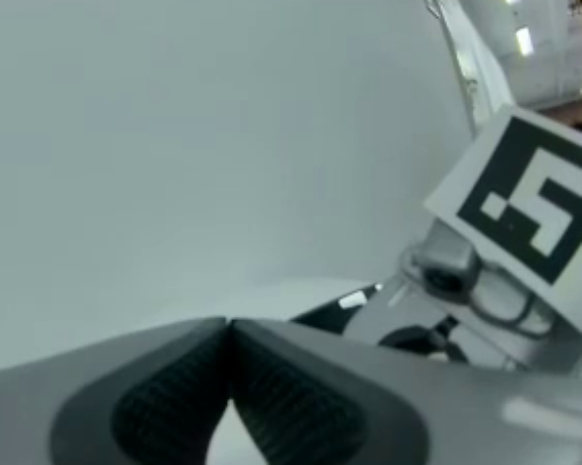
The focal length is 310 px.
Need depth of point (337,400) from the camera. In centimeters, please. about 7.1 cm
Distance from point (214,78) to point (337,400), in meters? about 0.529 m
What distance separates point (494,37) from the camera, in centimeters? about 339.1 cm
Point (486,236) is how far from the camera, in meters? about 0.127 m
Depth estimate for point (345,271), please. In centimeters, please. about 73.8 cm
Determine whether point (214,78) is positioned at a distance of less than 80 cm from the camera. yes
